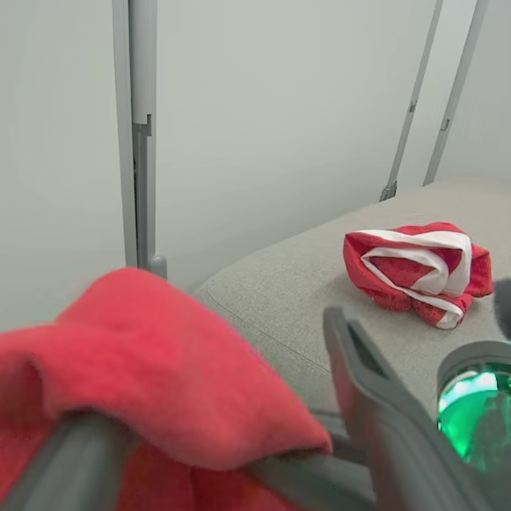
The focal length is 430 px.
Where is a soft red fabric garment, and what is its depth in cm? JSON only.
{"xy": [419, 265], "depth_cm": 44.6}
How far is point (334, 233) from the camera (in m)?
0.712
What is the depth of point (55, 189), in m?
0.612
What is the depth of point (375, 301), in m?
0.499
